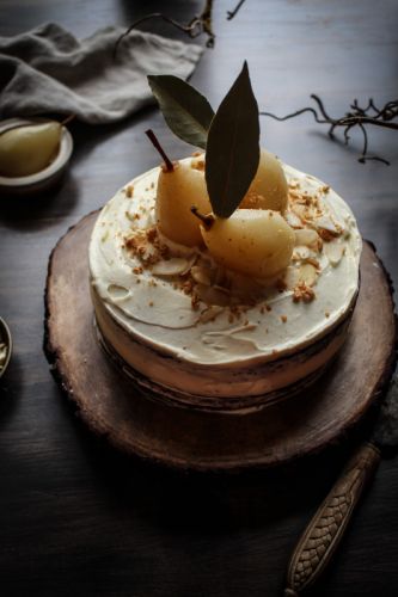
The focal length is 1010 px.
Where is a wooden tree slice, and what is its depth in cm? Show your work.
Location: (213, 428)
Edges: (50, 363), (373, 397)
Span in the image = √((373 − 50)² + (397 − 363)²) = 325 px
True span ≈ 22.5 cm
Distance from the camera = focal length × true span / span in the image = 1010 × 22.5 / 325 = 69.9 cm
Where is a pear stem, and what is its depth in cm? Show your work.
Location: (159, 149)
Edges: (148, 129), (172, 171)
Span in the image = √((172 − 148)² + (171 − 129)²) = 48 px
True span ≈ 2.9 cm
Distance from the camera = focal length × true span / span in the image = 1010 × 2.9 / 48 = 61.0 cm
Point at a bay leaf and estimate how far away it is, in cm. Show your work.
Location: (233, 147)
Edges: (222, 216), (245, 62)
Span in the image = √((245 − 222)² + (216 − 62)²) = 156 px
True span ≈ 9.4 cm
Distance from the camera = focal length × true span / span in the image = 1010 × 9.4 / 156 = 60.9 cm
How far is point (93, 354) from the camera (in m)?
0.733
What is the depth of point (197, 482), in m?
0.684
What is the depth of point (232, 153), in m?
0.615
